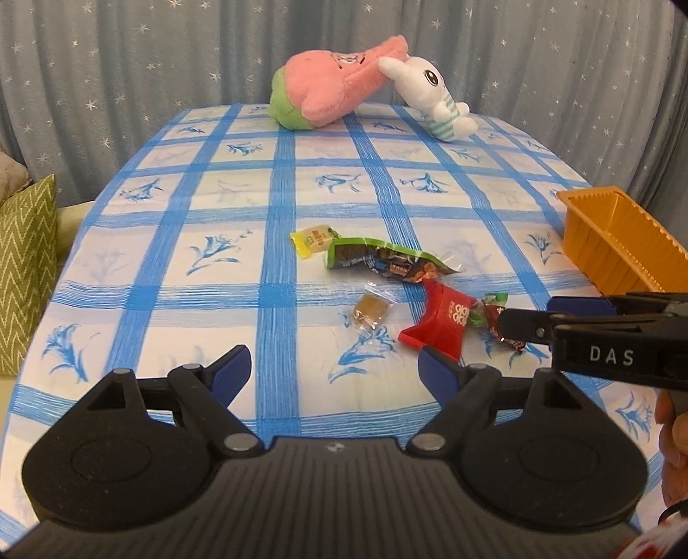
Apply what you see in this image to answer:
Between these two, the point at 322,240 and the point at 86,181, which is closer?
the point at 322,240

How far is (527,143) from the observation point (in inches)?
22.51

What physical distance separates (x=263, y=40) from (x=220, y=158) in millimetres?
391

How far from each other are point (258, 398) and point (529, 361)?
7.92 inches

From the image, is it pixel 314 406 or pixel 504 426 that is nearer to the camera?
pixel 504 426

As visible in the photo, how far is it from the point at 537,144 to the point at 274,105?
1.881ft

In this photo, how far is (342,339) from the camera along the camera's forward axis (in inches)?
8.73

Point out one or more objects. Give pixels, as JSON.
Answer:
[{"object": "clear-wrapped brown candy", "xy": [371, 310]}, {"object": "orange tray", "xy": [619, 245]}]

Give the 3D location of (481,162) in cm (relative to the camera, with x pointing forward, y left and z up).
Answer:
(45.5, -23.3, 17.6)

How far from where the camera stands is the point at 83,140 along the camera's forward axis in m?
0.62

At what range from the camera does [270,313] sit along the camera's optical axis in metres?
0.23

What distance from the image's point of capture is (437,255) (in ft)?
0.95

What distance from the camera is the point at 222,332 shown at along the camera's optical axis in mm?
218

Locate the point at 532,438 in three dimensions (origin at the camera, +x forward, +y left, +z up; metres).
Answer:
(0.053, -0.043, -0.036)

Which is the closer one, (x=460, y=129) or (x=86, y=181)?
(x=460, y=129)

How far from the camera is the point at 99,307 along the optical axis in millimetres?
219

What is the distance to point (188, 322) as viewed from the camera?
22.0 cm

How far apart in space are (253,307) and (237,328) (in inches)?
0.87
